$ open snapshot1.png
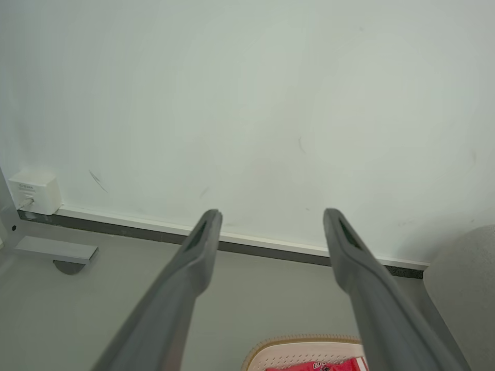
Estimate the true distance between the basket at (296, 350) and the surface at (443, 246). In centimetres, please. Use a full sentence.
As the crow flies, the basket at (296, 350) to the surface at (443, 246) is 60.9 cm.

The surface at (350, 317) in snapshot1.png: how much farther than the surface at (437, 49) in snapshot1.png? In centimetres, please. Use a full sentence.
The camera's distance to the surface at (350, 317) in snapshot1.png is greater than its distance to the surface at (437, 49) in snapshot1.png by 16.9 cm.

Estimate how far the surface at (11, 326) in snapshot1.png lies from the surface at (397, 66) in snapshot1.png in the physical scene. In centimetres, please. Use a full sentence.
From the surface at (397, 66) in snapshot1.png to the surface at (11, 326) in snapshot1.png it is 93.3 cm.

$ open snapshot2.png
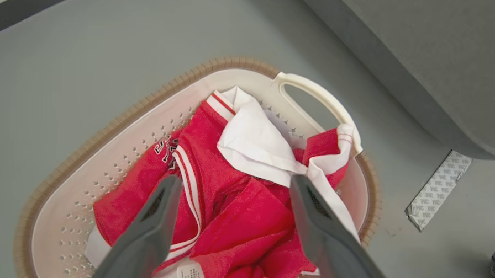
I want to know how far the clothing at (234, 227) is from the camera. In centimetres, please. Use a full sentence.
The clothing at (234, 227) lies at roughly 25.2 cm from the camera.

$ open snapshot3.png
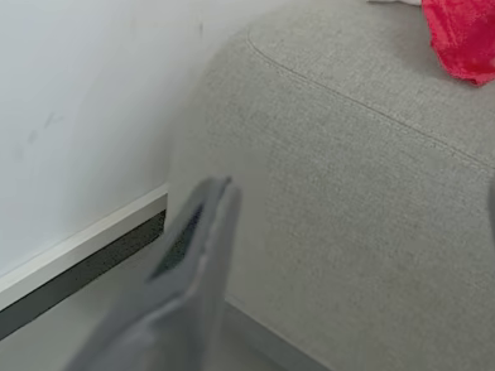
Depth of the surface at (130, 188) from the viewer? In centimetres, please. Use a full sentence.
The distance between the lens and the surface at (130, 188) is 69.8 cm.

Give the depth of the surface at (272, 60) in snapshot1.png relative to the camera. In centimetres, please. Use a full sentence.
From the lens, the surface at (272, 60) in snapshot1.png is about 49.8 cm away.

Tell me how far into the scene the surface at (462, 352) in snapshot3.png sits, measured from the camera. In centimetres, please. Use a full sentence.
The surface at (462, 352) in snapshot3.png has a depth from the camera of 41.9 cm.

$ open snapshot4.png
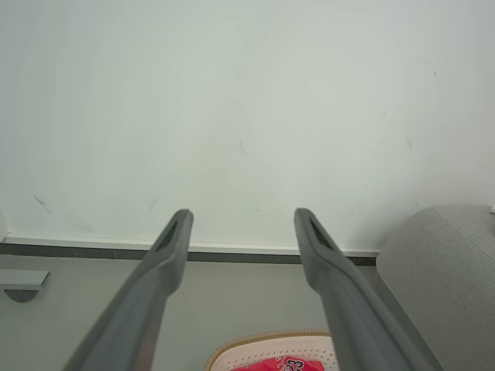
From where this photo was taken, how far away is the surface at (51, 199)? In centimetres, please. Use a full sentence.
The surface at (51, 199) appears at a camera distance of 59.2 cm.

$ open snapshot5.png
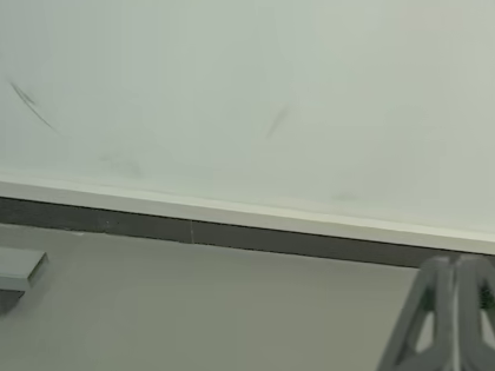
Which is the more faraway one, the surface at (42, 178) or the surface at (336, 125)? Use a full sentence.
Of the two, the surface at (42, 178) and the surface at (336, 125), the farther is the surface at (42, 178).

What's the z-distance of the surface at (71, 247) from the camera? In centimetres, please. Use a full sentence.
In this image, the depth of the surface at (71, 247) is roughly 80.1 cm.

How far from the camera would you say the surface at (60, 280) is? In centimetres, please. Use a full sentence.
From the lens, the surface at (60, 280) is about 75.9 cm away.

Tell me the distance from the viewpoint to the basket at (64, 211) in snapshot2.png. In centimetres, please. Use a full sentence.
Looking through the camera, the basket at (64, 211) in snapshot2.png is about 22.9 cm away.

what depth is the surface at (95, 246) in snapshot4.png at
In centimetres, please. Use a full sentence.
The camera sees the surface at (95, 246) in snapshot4.png at a depth of 66.2 cm.

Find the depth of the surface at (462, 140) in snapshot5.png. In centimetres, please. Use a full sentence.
The depth of the surface at (462, 140) in snapshot5.png is 63.3 cm.

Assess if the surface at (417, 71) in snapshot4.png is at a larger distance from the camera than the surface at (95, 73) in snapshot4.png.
Yep

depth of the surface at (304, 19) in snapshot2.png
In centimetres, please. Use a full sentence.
The surface at (304, 19) in snapshot2.png sits 54.0 cm from the camera.

